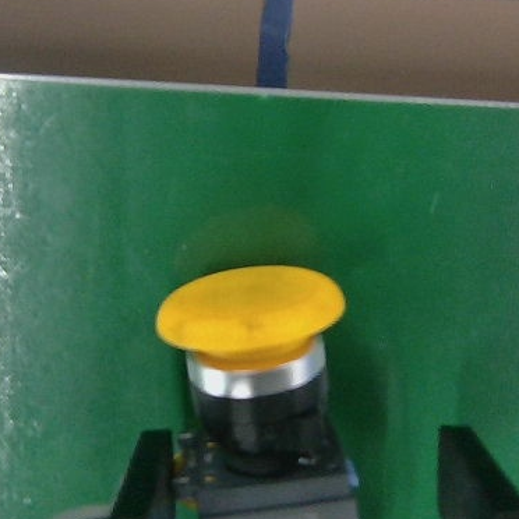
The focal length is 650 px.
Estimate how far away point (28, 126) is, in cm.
14.9
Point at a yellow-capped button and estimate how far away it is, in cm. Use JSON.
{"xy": [256, 318], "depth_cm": 13.9}
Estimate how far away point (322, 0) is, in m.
0.212
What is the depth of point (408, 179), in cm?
15.4
